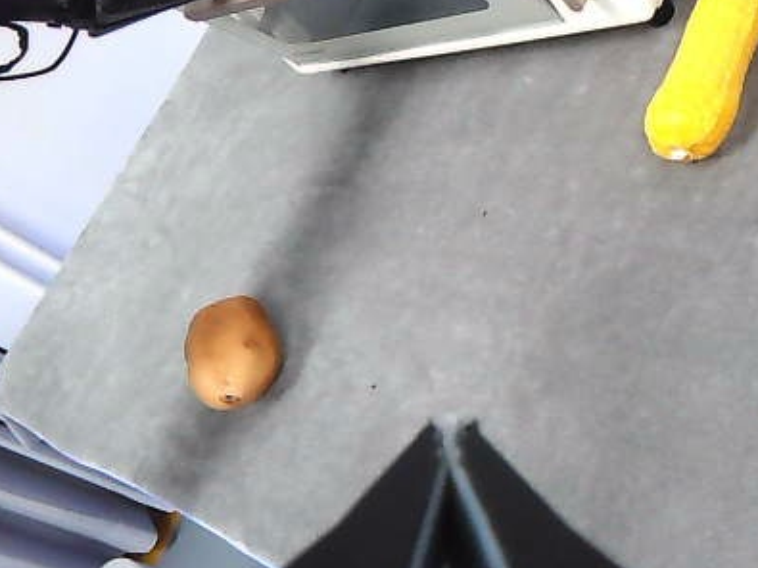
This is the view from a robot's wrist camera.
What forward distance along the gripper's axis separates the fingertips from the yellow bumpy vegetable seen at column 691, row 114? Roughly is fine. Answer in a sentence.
Along where the gripper points, the separation between its tips and the yellow bumpy vegetable seen at column 691, row 114 is 14 inches.
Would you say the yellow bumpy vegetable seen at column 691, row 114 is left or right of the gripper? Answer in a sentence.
From the hand's current position, the yellow bumpy vegetable seen at column 691, row 114 is to the right.
